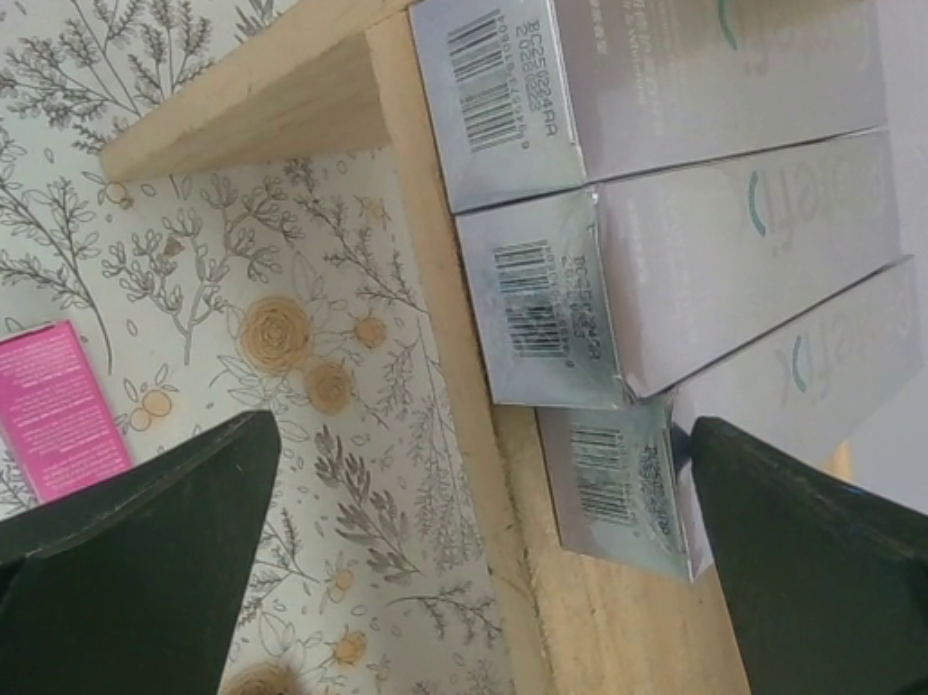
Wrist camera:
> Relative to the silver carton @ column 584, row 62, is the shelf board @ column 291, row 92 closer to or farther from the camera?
farther
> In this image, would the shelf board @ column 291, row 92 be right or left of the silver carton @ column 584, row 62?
left
